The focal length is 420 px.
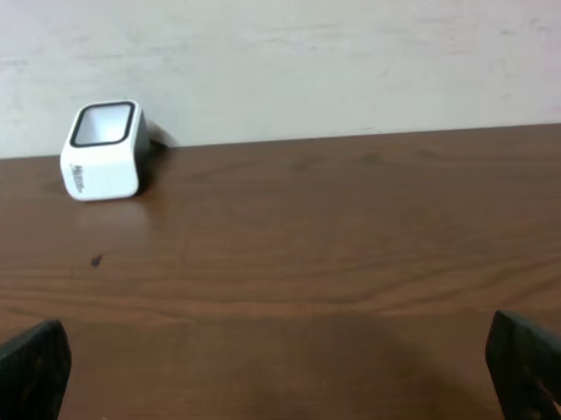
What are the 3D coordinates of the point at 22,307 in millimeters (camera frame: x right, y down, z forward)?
(-222, 84, 351)

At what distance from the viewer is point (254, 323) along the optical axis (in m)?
0.32

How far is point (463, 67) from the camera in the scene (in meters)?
0.55

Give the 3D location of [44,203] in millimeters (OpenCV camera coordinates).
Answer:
(-292, -8, 503)

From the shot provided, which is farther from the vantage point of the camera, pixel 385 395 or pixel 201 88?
pixel 201 88

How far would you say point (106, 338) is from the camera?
0.31 metres

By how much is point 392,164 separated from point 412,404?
12.99 inches

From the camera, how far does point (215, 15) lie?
0.52 m

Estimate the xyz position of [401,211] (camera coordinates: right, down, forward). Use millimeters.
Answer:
(126, 1, 434)

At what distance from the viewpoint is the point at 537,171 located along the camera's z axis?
0.48 metres

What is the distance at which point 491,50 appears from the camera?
54.2 cm

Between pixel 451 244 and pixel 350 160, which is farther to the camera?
pixel 350 160

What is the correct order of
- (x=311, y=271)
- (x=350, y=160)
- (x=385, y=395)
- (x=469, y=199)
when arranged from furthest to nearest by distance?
(x=350, y=160) > (x=469, y=199) > (x=311, y=271) > (x=385, y=395)

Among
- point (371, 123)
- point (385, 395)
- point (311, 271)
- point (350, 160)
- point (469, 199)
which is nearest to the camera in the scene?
point (385, 395)

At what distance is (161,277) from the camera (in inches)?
14.60

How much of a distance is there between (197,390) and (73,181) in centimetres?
31.8

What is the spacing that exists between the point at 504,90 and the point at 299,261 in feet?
1.34

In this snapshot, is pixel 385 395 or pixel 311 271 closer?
pixel 385 395

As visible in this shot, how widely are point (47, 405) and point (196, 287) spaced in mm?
274

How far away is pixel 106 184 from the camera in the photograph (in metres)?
0.48

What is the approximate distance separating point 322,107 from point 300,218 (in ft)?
0.72

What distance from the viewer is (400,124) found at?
1.965 ft

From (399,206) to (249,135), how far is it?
0.868ft
